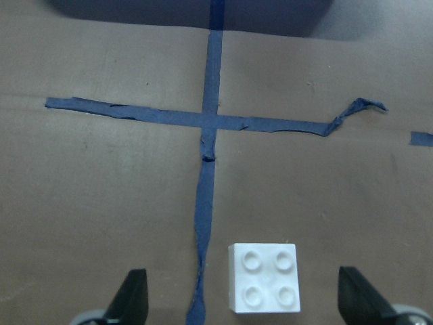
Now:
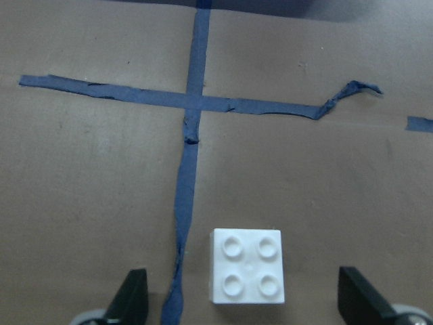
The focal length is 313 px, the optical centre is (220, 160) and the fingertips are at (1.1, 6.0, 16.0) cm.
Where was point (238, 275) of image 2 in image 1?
[258, 286]
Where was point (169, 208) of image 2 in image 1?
[190, 224]
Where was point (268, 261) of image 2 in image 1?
[285, 273]
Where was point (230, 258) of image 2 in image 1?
[250, 271]
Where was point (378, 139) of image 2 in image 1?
[384, 154]
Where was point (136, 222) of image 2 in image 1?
[159, 237]
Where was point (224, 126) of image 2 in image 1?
[239, 144]
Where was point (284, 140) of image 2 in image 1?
[295, 156]
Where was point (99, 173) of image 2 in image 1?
[123, 191]
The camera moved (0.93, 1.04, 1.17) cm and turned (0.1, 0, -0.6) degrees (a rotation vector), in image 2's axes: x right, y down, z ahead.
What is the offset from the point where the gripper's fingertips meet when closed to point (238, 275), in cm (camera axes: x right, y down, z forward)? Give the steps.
In image 1: (258, 286)
Lens distortion: small
Without the rotation = (258, 286) rotated by (-0.1, 0, 0.6) degrees = (257, 287)
Shift in x = 257 − 238 = 19 px
Pixels from centre = 257 − 220 = 37 px
Depth = (focal length × move right − pixels from centre × move ahead) ÷ shift = (313 × 0.93 − 37 × 1.17) ÷ 19 = (291.09 − 43.29) ÷ 19 = 247.8 ÷ 19 = 13.0 cm
Right of the camera = (x − centre x) × depth ÷ focal length = (238 − 220) × 13.0 ÷ 313 = 0.7 cm
Down from the camera = (y − centre y) × depth ÷ focal length = (275 − 160) × 13.0 ÷ 313 = 4.8 cm
From the fingertips = (right, down, depth) − fingertips = (0.7, 4.8, 13.0) − (1.1, 6.0, 16.0) = (-0.4, -1.2, -3.0) cm
Is that point where the fingertips would close? maybe
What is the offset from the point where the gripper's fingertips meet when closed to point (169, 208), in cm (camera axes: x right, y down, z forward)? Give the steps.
In image 1: (190, 224)
Lens distortion: small
Without the rotation = (190, 224) rotated by (-0.1, 0, 0.6) degrees = (189, 224)
Shift in x = 189 − 169 = 20 px
Pixels from centre = 189 − 220 = -31 px
Depth = (focal length × move right − pixels from centre × move ahead) ÷ shift = (313 × 0.93 − (-31) × 1.17) ÷ 20 = (291.09 − (-36.27)) ÷ 20 = 327.36 ÷ 20 = 16.4 cm
Right of the camera = (x − centre x) × depth ÷ focal length = (169 − 220) × 16.4 ÷ 313 = -2.7 cm
Down from the camera = (y − centre y) × depth ÷ focal length = (208 − 160) × 16.4 ÷ 313 = 2.5 cm
From the fingertips = (right, down, depth) − fingertips = (-2.7, 2.5, 16.4) − (1.1, 6.0, 16.0) = (-3.8, -3.5, 0.4) cm
Is that point where the fingertips would close? no
